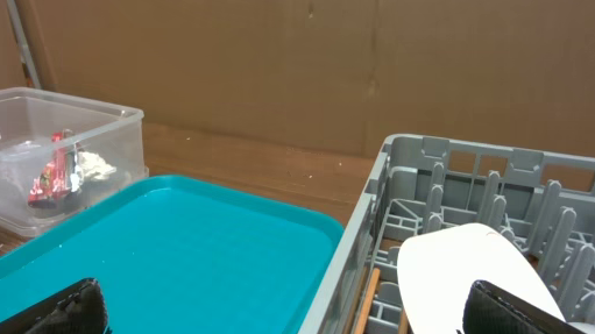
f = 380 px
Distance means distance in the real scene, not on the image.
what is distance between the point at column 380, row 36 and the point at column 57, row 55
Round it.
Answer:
About 73 cm apart.
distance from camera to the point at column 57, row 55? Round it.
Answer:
Looks like 84 cm.
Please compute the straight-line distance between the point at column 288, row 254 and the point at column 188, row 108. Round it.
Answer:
roughly 45 cm
